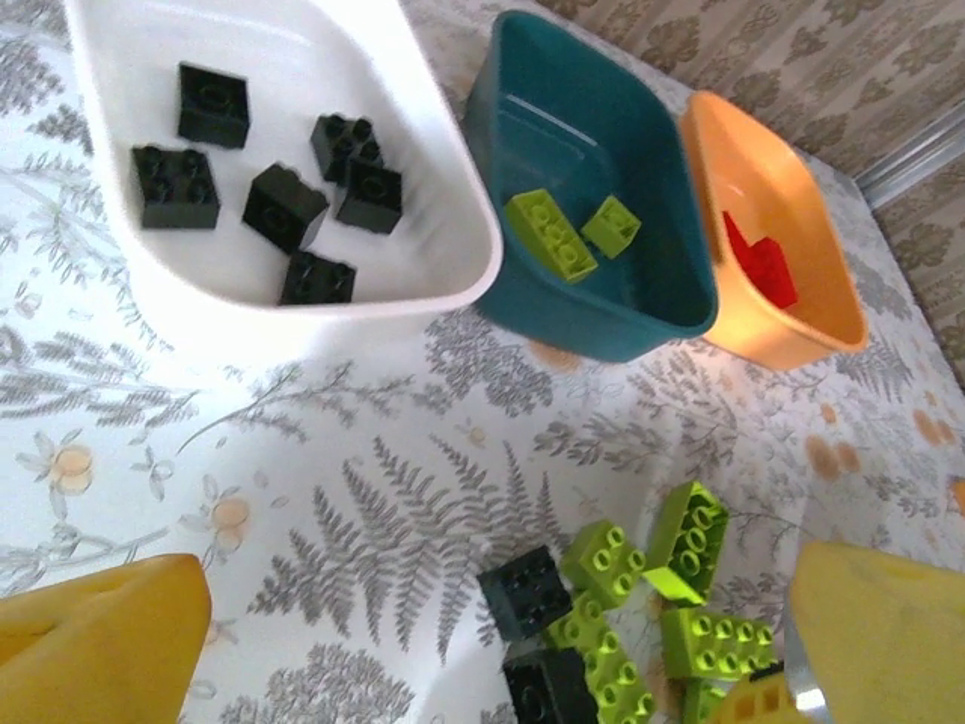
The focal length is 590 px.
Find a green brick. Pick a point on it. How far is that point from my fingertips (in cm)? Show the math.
Where the fingertips would meet: pixel (498, 577), depth: about 9.4 cm
Green brick: pixel (611, 230), depth: about 41.0 cm
Ahead = object depth - fingertip depth = 41.0 - 9.4 = 31.6 cm
Right of the fingertips: about 8.5 cm
Down from the fingertips: about -12.7 cm
Straight-line distance = sqrt(ahead^2 + right^2 + down^2) = sqrt(31.6^2 + 8.5^2 + (-12.7)^2) = 35.1 cm
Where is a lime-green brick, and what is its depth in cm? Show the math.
Location: (691, 521)
Opposite edges: (671, 600), (700, 484)
Apparent span = sqrt((700 - 671)^2 + (600 - 484)^2) = 120 px
Actual span: about 6.9 cm
Depth = focal length * actual span / apparent span = 590 * 6.9 / 120 = 33.9 cm
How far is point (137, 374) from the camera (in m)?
0.236
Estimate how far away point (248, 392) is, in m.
0.256
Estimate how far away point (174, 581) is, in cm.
8.6
